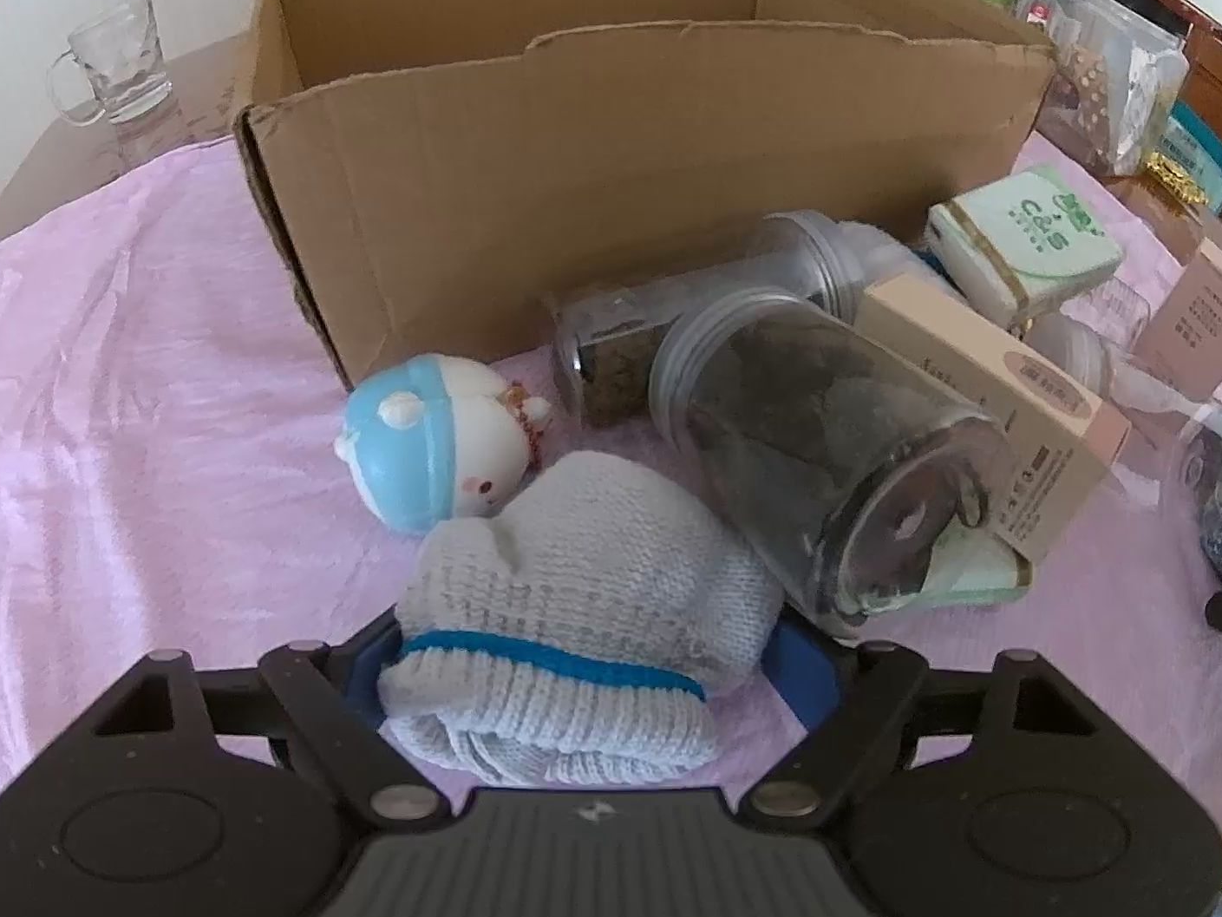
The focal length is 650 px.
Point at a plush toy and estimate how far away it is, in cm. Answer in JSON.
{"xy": [441, 436], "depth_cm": 14.5}
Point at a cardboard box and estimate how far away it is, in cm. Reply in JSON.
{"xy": [480, 120], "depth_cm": 13.2}
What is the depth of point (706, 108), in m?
0.149
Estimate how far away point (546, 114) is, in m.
0.136
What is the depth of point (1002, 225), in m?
0.172
